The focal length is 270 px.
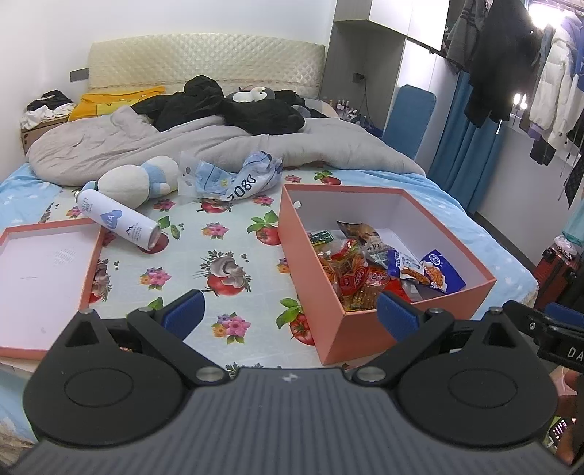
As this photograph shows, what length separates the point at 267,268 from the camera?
50.1cm

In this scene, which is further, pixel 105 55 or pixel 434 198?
pixel 105 55

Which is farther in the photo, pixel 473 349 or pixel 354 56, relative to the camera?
pixel 354 56

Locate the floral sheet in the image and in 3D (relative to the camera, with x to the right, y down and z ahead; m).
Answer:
[204,252], at (-0.169, 0.044, 0.508)

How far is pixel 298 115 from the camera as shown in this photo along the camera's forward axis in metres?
1.07

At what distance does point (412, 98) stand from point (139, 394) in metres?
2.05

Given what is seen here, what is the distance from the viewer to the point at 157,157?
1.995 ft

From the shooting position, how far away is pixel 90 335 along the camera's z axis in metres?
0.07

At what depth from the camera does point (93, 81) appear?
1330 mm

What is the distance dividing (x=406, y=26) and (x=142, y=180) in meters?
1.98

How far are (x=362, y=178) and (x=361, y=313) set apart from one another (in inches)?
27.15

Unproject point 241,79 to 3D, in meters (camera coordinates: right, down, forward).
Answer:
(-0.371, -1.088, 1.747)

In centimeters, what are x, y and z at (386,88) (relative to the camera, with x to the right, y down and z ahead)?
(72.5, -108.6, 181.9)

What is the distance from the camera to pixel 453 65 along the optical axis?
5.663 feet

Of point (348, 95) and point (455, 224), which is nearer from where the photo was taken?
point (455, 224)

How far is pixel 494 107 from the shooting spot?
3.595ft

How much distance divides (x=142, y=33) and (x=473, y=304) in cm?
227.2

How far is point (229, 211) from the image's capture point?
0.64m
